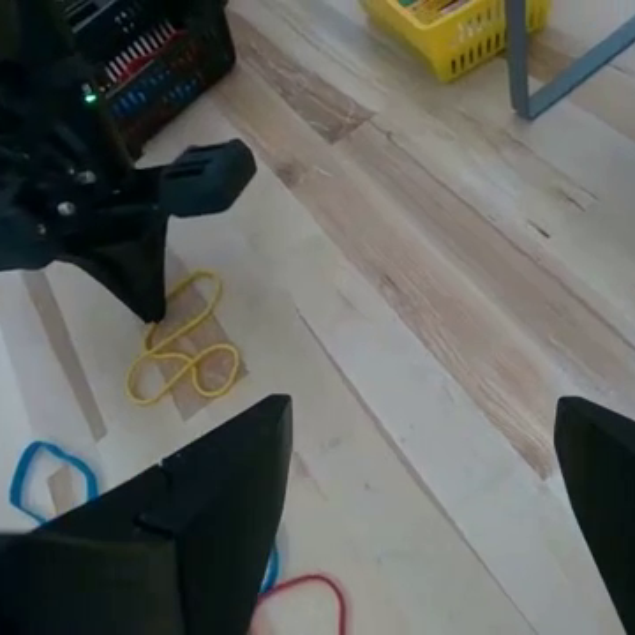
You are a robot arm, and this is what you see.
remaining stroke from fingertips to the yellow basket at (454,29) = 0.308 metres
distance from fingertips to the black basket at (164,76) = 0.419 metres
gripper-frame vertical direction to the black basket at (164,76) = up
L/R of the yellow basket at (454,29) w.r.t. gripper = right
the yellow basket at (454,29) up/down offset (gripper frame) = up 0.101 metres
